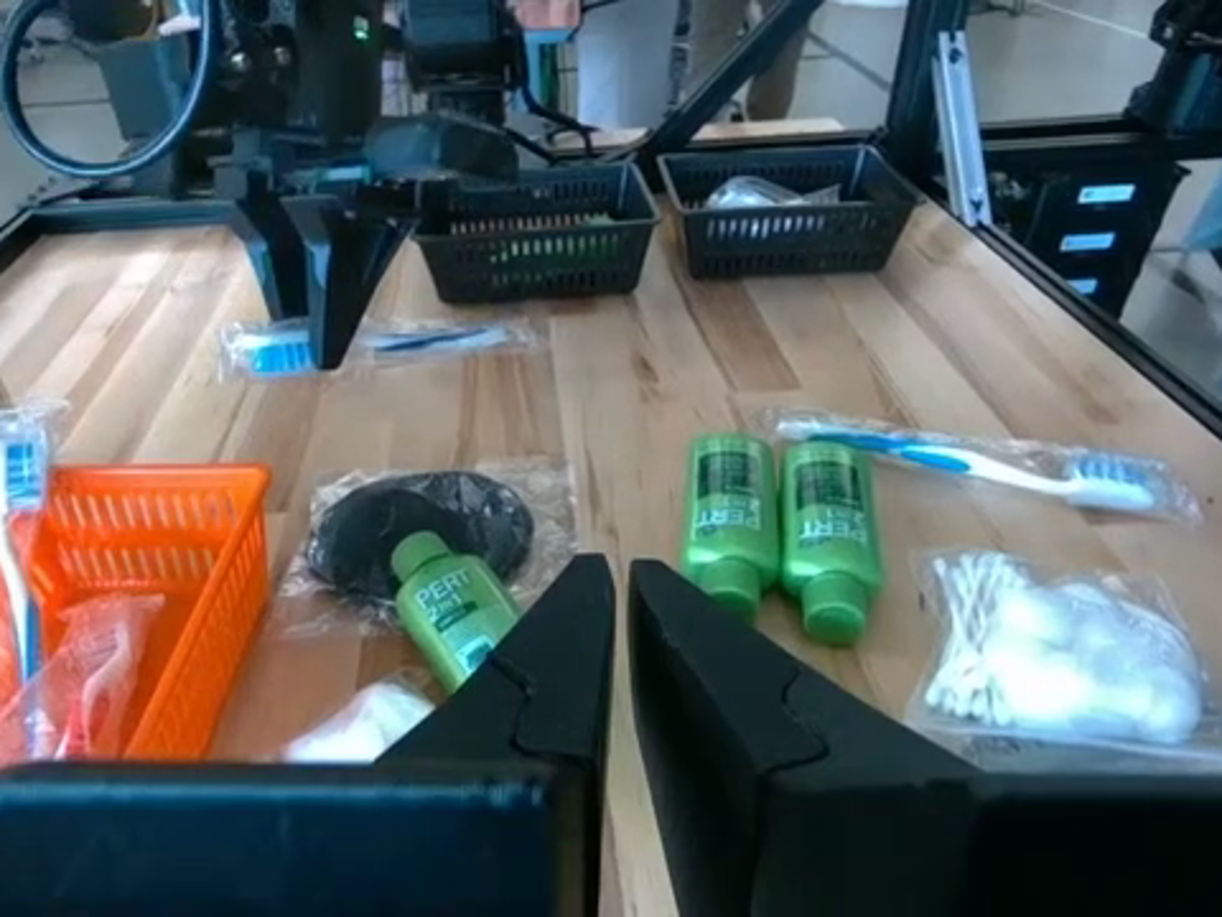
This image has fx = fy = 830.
[request] Asked to hand over the right-hand one of the two as seen in the picture, which would you give, the green bottle at x=828, y=510 or the toothbrush at x=1101, y=482?
Options: the toothbrush | the green bottle
[reply] the toothbrush
[request] If motion from the green bottle at x=828, y=510's position to the toothbrush at x=1101, y=482's position continued one more equal step, would it end up to the right or left of the toothbrush at x=1101, y=482?
Options: right | left
[reply] right
[request] If a grasp were aimed at the exact centre of this view, on which side of the orange tray at x=156, y=526 would the gripper close, right or left?
Options: left | right
[reply] right
[request] Which way should the gripper drift, left or right, to steer clear of the orange tray at x=156, y=526?
Options: left | right
[reply] right
